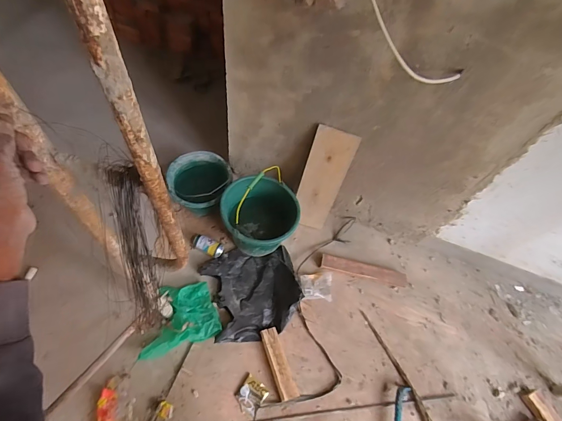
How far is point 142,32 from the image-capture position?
1793 millimetres

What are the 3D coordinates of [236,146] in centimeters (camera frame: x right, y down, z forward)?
(-18.8, -26.8, 138.6)

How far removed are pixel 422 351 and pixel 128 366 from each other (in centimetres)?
105.4

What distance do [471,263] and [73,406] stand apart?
5.145 ft

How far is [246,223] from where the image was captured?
1305mm

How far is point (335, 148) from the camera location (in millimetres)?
1164

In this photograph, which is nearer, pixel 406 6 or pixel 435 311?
pixel 406 6

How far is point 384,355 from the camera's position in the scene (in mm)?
1238

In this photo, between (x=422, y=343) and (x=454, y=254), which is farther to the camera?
(x=454, y=254)

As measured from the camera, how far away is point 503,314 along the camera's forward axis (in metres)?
1.36

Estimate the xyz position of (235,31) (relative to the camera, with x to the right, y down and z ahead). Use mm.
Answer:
(-132, -516, 954)

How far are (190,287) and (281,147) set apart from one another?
637 mm

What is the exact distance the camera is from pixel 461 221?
126.4cm

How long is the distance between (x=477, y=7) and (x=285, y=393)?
1.17 metres

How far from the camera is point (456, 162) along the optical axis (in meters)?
1.07

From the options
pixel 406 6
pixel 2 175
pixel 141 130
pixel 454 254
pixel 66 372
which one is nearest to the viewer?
pixel 2 175

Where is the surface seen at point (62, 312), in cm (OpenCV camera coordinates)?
(-74.2, 34.7, 109.2)

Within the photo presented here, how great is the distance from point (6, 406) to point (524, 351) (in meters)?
1.57

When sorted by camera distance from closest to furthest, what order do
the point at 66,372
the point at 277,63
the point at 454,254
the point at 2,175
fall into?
the point at 2,175
the point at 277,63
the point at 66,372
the point at 454,254

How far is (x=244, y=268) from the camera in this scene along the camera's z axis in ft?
4.35

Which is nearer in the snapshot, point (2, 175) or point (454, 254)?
point (2, 175)

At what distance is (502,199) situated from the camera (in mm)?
1109

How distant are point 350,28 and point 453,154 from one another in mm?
490
